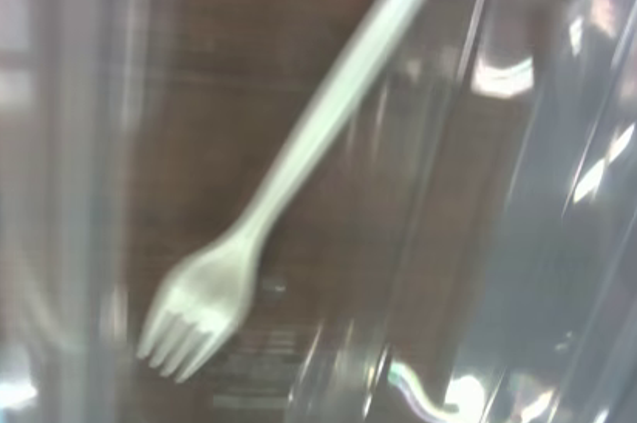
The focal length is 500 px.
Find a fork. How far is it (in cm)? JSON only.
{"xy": [200, 306], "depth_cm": 19.7}
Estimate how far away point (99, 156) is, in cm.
16.9
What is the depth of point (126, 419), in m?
0.21
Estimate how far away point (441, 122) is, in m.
0.18
